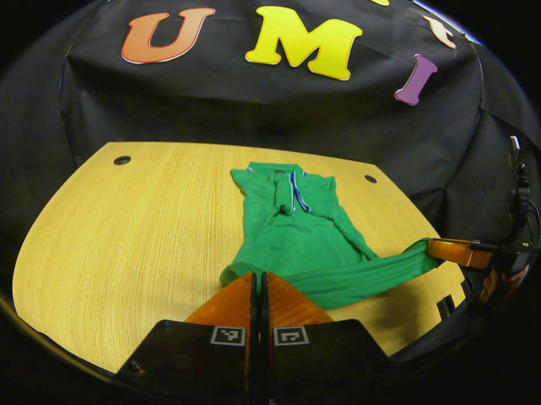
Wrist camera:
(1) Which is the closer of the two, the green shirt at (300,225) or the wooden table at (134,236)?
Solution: The wooden table
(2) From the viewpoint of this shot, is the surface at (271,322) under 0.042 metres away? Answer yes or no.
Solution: No
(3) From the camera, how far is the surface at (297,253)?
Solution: About 0.290 metres
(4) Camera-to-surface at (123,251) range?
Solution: About 0.213 metres
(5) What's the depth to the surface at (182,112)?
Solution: About 0.430 metres
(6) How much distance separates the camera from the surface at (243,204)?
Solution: About 0.358 metres
